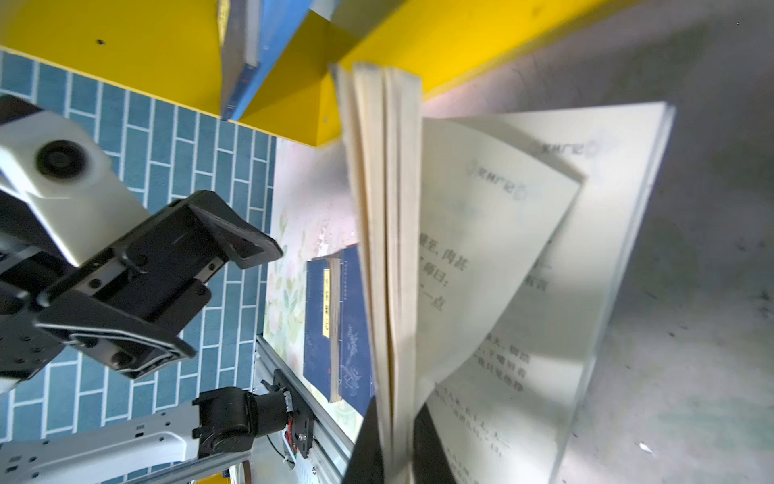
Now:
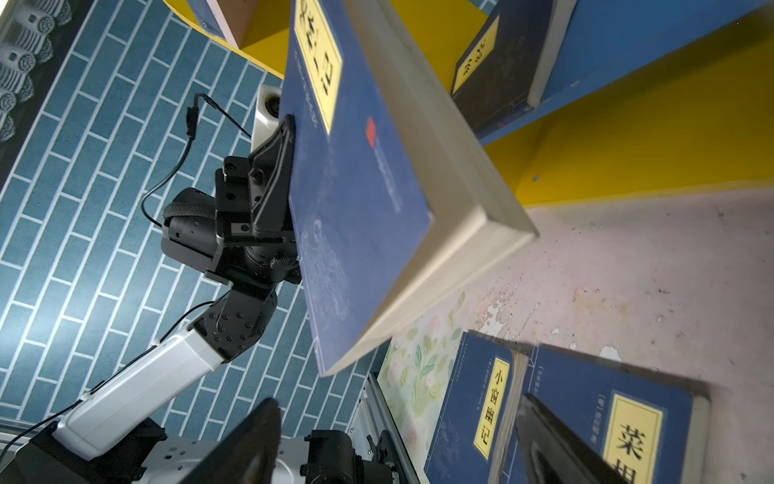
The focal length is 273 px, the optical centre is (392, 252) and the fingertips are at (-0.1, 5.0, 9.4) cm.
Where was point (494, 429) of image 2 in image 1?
[330, 316]
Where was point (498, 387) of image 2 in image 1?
[327, 288]
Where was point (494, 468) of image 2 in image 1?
[333, 341]
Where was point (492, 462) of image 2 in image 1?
[332, 338]
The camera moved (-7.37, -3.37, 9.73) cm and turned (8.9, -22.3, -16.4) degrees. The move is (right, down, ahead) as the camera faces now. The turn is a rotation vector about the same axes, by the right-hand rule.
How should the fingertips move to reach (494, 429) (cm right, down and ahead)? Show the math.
In image 1: (330, 316)
Lens distortion: small
Without the rotation = (330, 316) rotated by (-8.9, 22.3, 16.4) degrees = (414, 355)
Parallax in x = 414 - 494 = -80 px
Pixels from centre = 414 - 392 = 22 px
Depth = (focal length * move right - pixels from centre * move ahead) / parallax = (273 * (-7.37) - 22 * 9.73) / (-80) = (-2012.01 - 214.06) / (-80) = -2226.07 / (-80) = 27.8 cm
Right of the camera: about 10.4 cm
Down from the camera: about 16.8 cm
From the fingertips = (right, down, depth) - fingertips = (10.4, 16.8, 27.8) - (-0.1, 5.0, 9.4) = (10.5, 11.8, 18.4) cm
Would closing now pinch that exact spot? no
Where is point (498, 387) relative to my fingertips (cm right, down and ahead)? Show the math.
In image 1: (327, 288)
Lens distortion: small
Without the rotation = (327, 288) rotated by (-8.9, 22.3, 16.4) degrees = (419, 326)
Parallax in x = 419 - 498 = -79 px
Pixels from centre = 419 - 392 = 27 px
Depth = (focal length * move right - pixels from centre * move ahead) / parallax = (273 * (-7.37) - 27 * 9.73) / (-79) = (-2012.01 - 262.71) / (-79) = -2274.72 / (-79) = 28.8 cm
Right of the camera: about 11.0 cm
Down from the camera: about 13.2 cm
From the fingertips = (right, down, depth) - fingertips = (11.0, 13.2, 28.8) - (-0.1, 5.0, 9.4) = (11.1, 8.2, 19.4) cm
Would closing now pinch that exact spot? no
